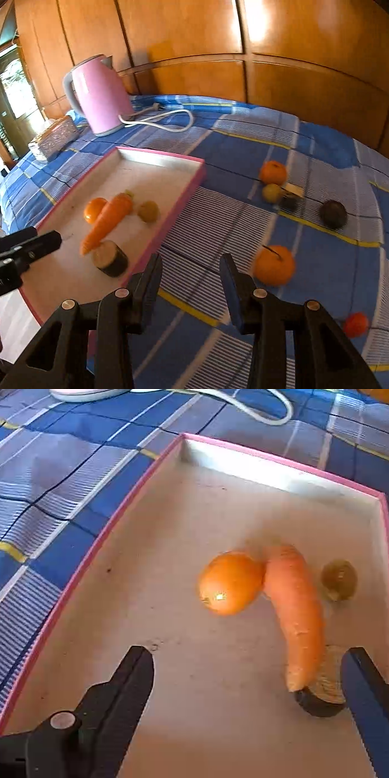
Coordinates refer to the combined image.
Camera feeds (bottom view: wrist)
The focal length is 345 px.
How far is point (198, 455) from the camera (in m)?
0.296
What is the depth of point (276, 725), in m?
0.170
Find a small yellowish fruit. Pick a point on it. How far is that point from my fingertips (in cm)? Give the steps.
Where the fingertips would meet: pixel (244, 649), depth ≈ 13.1 cm
Small yellowish fruit: pixel (339, 580), depth ≈ 22.1 cm
Forward = object depth − fingertip depth = 22.1 − 13.1 = 9.0 cm
Right of the fingertips ≈ 6.3 cm
Down from the fingertips ≈ -2.1 cm
Straight-line distance = √(forward² + right² + down²) = √(9.0² + 6.3² + (-2.1)²) = 11.2 cm
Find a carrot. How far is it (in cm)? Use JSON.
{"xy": [296, 611], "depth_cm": 17.7}
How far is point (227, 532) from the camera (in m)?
0.256
